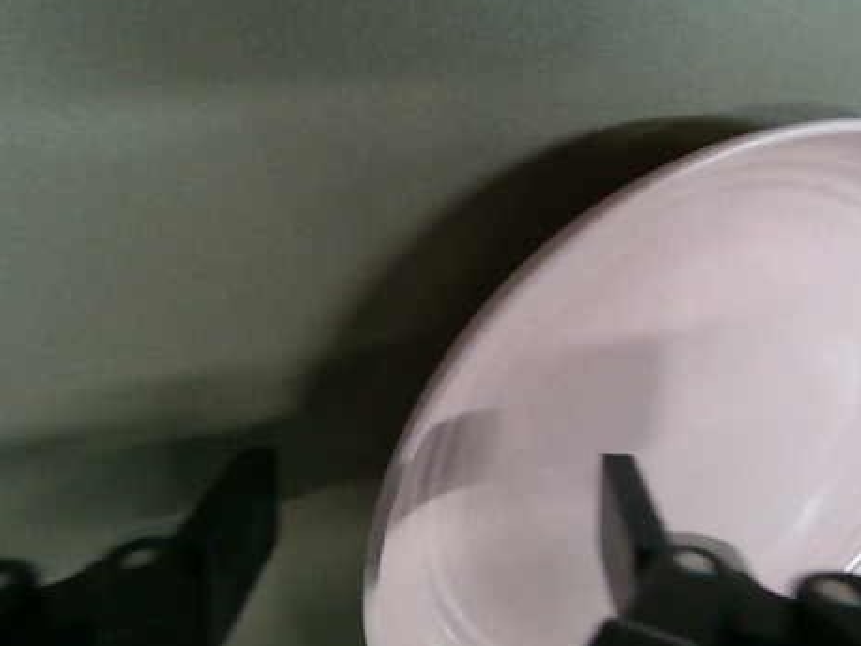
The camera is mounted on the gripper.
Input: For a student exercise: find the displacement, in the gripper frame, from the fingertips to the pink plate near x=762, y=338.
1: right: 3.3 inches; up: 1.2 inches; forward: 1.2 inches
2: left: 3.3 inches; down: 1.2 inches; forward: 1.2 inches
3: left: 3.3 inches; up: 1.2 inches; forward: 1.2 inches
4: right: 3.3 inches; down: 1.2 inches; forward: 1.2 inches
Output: 1
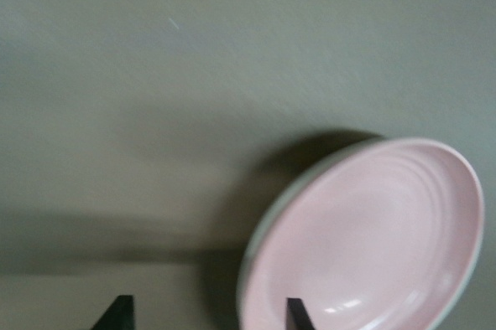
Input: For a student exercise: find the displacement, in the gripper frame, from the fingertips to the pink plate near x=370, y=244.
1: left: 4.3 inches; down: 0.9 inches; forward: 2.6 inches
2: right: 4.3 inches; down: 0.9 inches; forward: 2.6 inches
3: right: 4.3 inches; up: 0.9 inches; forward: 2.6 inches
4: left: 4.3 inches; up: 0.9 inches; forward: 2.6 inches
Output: 3
